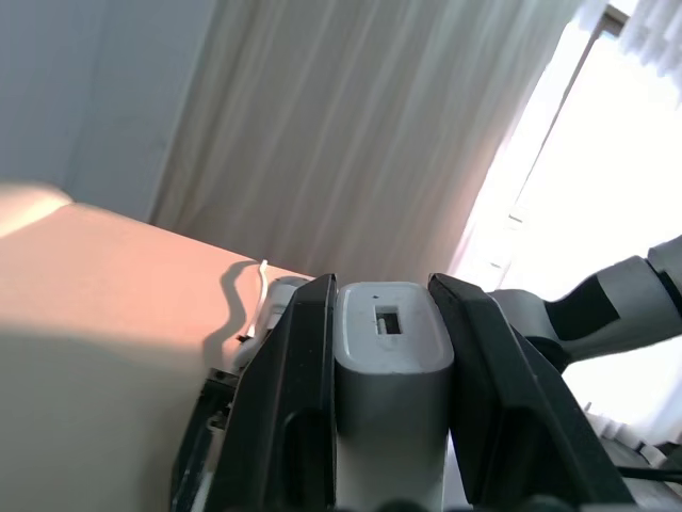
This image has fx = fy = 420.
- Depth to the white charger near 388,369, please. Answer in metres. Reply in plain English.
- 0.070 m or so.
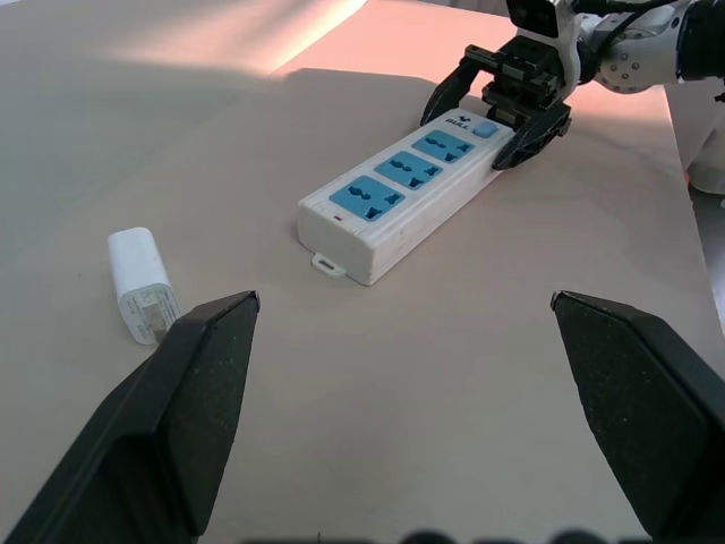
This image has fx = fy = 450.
- Depth to the strip near 401,188, please. Answer in metres. Reply in plain English.
- 0.273 m or so.
